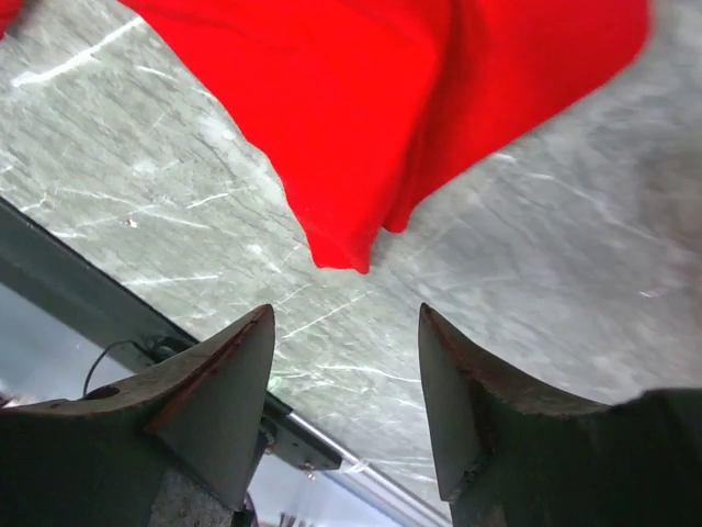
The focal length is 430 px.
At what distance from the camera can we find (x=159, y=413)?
0.219ft

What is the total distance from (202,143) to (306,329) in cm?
12.9

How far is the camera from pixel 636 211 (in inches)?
5.93

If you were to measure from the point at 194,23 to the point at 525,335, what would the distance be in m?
0.195

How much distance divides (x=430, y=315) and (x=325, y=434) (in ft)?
0.945

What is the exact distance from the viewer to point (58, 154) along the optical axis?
223 mm

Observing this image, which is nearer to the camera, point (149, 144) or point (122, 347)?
point (149, 144)

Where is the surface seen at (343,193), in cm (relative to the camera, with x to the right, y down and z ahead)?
(-0.6, -2.7, 17.0)

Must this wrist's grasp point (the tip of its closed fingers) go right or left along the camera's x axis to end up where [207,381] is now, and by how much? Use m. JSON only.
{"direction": "left", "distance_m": 0.025}

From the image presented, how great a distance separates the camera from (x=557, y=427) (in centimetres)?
4.4

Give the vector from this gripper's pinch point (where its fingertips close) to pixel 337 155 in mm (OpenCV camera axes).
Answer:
(-3, -58, 12)

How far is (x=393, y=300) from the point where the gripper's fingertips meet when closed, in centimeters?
7.8

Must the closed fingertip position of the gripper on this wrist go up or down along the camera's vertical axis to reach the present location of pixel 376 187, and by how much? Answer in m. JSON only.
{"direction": "up", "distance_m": 0.046}

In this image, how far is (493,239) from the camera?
0.584ft

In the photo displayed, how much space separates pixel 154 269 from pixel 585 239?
244 millimetres

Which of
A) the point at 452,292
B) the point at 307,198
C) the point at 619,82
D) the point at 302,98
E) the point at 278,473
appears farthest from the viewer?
the point at 278,473

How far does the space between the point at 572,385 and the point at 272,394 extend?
22.8 cm

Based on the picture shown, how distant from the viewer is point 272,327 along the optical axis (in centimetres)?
14.6

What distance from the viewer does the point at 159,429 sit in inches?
2.59

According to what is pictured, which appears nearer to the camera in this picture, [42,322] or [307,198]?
[307,198]

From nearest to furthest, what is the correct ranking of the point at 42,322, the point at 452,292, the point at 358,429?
the point at 452,292 → the point at 358,429 → the point at 42,322

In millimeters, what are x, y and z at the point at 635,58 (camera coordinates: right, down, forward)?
(77, -57, 119)

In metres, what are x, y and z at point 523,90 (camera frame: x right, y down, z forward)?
(0.050, -0.052, 0.131)

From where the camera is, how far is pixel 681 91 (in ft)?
0.399

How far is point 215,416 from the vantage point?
0.091 m

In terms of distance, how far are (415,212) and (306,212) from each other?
0.047 m

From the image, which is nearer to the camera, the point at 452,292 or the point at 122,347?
the point at 452,292
